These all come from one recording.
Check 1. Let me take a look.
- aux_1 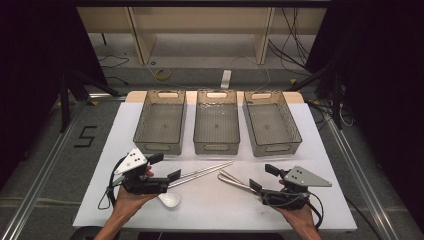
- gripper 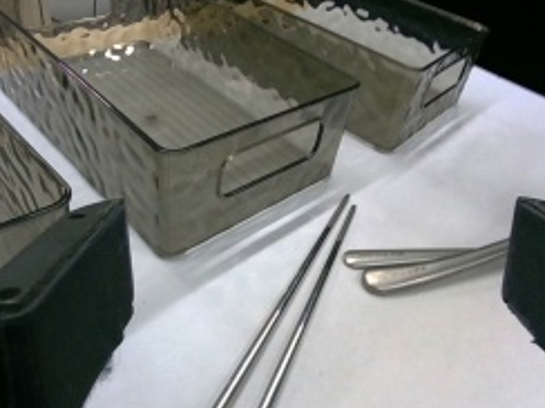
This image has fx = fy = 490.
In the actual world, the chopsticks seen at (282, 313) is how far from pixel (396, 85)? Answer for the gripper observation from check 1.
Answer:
0.199 m.
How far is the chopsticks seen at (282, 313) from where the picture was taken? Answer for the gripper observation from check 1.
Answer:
0.261 m.
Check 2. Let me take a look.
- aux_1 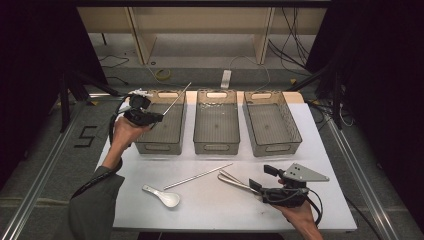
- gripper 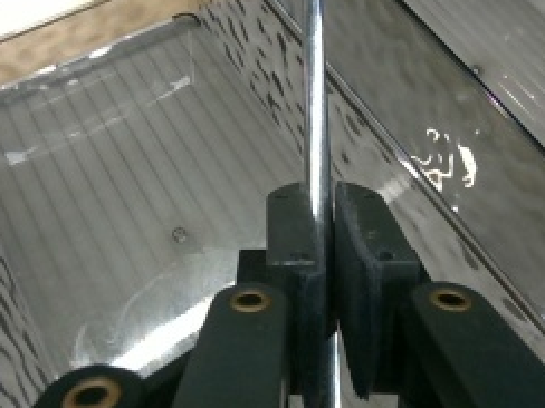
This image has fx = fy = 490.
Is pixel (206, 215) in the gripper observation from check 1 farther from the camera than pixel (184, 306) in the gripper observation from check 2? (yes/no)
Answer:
Yes.
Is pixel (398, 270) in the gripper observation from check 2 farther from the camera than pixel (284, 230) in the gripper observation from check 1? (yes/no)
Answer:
No.
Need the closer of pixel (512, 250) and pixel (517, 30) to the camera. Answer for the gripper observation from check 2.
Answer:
Pixel (512, 250).
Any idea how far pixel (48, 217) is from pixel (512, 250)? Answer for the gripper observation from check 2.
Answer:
0.218 m.
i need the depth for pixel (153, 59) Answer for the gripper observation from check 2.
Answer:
0.277 m.
